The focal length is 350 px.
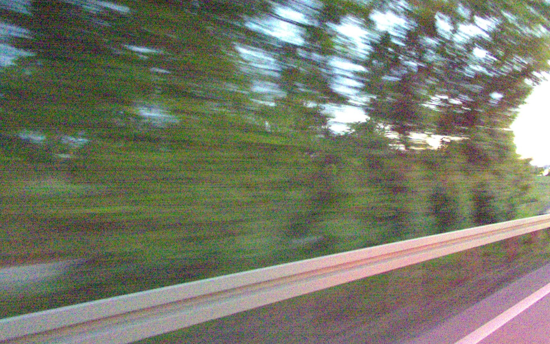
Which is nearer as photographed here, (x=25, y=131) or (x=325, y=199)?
(x=25, y=131)

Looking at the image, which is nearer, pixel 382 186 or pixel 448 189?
pixel 382 186

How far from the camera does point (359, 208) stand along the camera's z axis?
24.3ft

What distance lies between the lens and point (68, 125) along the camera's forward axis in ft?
16.0

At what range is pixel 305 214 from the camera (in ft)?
23.0

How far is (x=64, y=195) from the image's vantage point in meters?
3.87

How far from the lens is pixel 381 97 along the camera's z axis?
7.57 m

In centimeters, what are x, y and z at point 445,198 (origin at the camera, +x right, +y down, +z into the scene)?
(457, 68, 920)

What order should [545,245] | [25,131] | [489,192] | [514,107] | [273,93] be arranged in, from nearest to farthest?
[25,131], [273,93], [545,245], [489,192], [514,107]

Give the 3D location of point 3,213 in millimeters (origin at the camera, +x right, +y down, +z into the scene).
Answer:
(-2957, 438, 4068)

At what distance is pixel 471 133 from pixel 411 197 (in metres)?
6.69

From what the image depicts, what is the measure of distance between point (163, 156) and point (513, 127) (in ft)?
44.3

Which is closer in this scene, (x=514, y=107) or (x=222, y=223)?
(x=222, y=223)

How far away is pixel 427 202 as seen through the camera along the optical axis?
28.5 ft

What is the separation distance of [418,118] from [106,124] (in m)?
6.82

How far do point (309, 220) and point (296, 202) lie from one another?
770 millimetres

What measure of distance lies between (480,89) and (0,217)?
14.8 m

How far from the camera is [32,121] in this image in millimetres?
3952

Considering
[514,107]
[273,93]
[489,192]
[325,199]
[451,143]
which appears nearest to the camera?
[273,93]

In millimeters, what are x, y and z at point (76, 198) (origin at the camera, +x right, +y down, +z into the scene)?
(-2158, 275, 4011)

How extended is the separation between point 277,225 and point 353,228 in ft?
5.56

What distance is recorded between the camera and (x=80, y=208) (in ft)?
13.1

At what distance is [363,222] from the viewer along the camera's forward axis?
24.8ft
